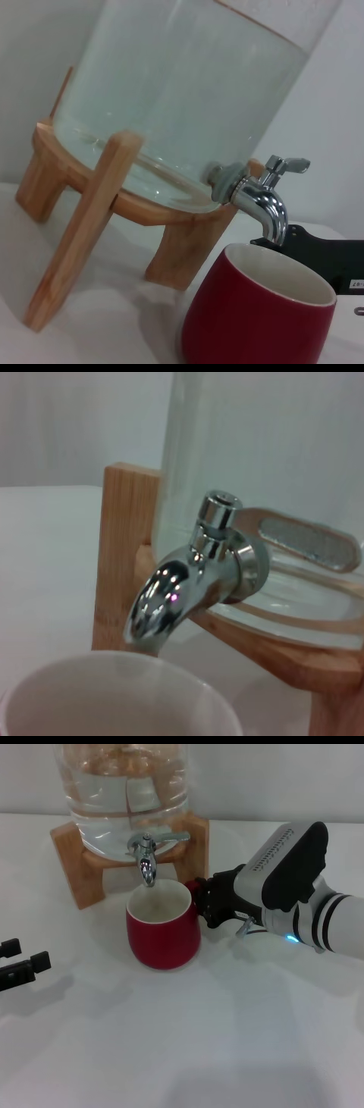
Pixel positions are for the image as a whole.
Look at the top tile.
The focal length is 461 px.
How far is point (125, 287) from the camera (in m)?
0.38
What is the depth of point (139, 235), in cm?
48.0
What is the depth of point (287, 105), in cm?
61.0
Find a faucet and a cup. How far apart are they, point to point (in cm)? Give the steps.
Faucet: at (259, 199), depth ≈ 29.3 cm
Cup: at (248, 319), depth ≈ 26.5 cm
Difference in the image plane ≈ 7.0 cm
Depth difference = 29.3 − 26.5 = 2.8 cm
Total distance = √(difference in the image plane² + depth difference²) = √(7.0² + 2.8²) = 7.5 cm
